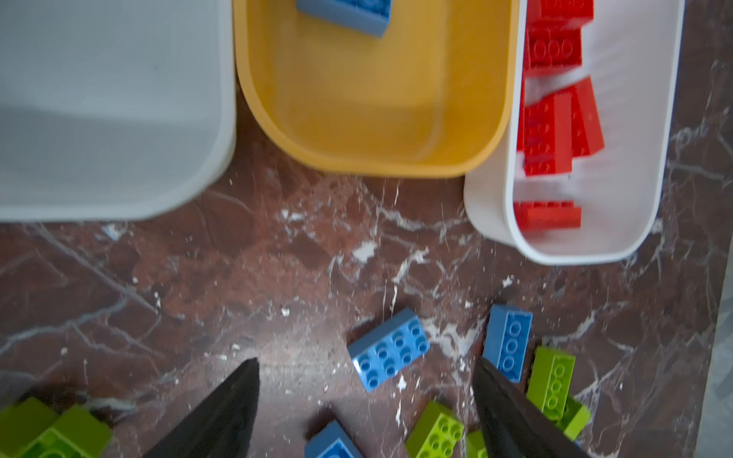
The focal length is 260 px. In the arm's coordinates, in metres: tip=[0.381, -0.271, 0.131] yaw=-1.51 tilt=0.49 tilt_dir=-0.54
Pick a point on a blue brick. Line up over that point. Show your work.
Blue brick: at (395, 344)
Where the gripper would land: (319, 285)
Offset right in the image ≈ 0.058 m
Offset up in the image ≈ -0.045 m
Image right, in the arm's axes = (cos(yaw), sin(yaw)) = (cos(-1.51), sin(-1.51)) = (0.061, -0.998)
Image up, in the arm's axes = (-sin(yaw), cos(yaw)) = (0.998, 0.061)
Move = offset right × image right + offset up × image up = 0.058 × (0.061, -0.998) + (-0.045) × (0.998, 0.061) = (-0.041, -0.061) m
Target = tip + move = (0.381, -0.271) + (-0.041, -0.061) = (0.340, -0.332) m
Length of the move = √((-0.041)² + (-0.061)²) = 0.073 m
Lined up already (within 0.02 m)? 0.073 ≥ 0.02, so no
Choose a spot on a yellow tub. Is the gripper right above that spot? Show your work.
Yellow tub: at (398, 104)
Where the gripper would land: (319, 285)
Offset right in the image ≈ 0.066 m
Offset up in the image ≈ 0.138 m
Image right, in the arm's axes = (cos(yaw), sin(yaw)) = (cos(-1.51), sin(-1.51)) = (0.061, -0.998)
Image up, in the arm's axes = (-sin(yaw), cos(yaw)) = (0.998, 0.061)
Move = offset right × image right + offset up × image up = 0.066 × (0.061, -0.998) + 0.138 × (0.998, 0.061) = (0.142, -0.057) m
Target = tip + move = (0.381, -0.271) + (0.142, -0.057) = (0.523, -0.328) m
Length of the move = √(0.142² + (-0.057)²) = 0.153 m
Lined up (within 0.02 m)? 0.153 ≥ 0.02, so no
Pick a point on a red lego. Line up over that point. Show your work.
Red lego: at (538, 215)
Where the gripper would land: (319, 285)
Offset right in the image ≈ 0.185 m
Offset up in the image ≈ 0.052 m
Image right, in the arm's axes = (cos(yaw), sin(yaw)) = (cos(-1.51), sin(-1.51)) = (0.061, -0.998)
Image up, in the arm's axes = (-sin(yaw), cos(yaw)) = (0.998, 0.061)
Move = offset right × image right + offset up × image up = 0.185 × (0.061, -0.998) + 0.052 × (0.998, 0.061) = (0.063, -0.181) m
Target = tip + move = (0.381, -0.271) + (0.063, -0.181) = (0.444, -0.452) m
Length of the move = √(0.063² + (-0.181)²) = 0.192 m
Lined up already (within 0.02 m)? 0.192 ≥ 0.02, so no
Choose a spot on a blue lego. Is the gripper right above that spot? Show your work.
Blue lego: at (365, 16)
Where the gripper would land: (319, 285)
Offset right in the image ≈ 0.030 m
Offset up in the image ≈ 0.181 m
Image right, in the arm's axes = (cos(yaw), sin(yaw)) = (cos(-1.51), sin(-1.51)) = (0.061, -0.998)
Image up, in the arm's axes = (-sin(yaw), cos(yaw)) = (0.998, 0.061)
Move = offset right × image right + offset up × image up = 0.030 × (0.061, -0.998) + 0.181 × (0.998, 0.061) = (0.182, -0.019) m
Target = tip + move = (0.381, -0.271) + (0.182, -0.019) = (0.563, -0.290) m
Length of the move = √(0.182² + (-0.019)²) = 0.183 m
Lined up (within 0.02 m)? 0.183 ≥ 0.02, so no
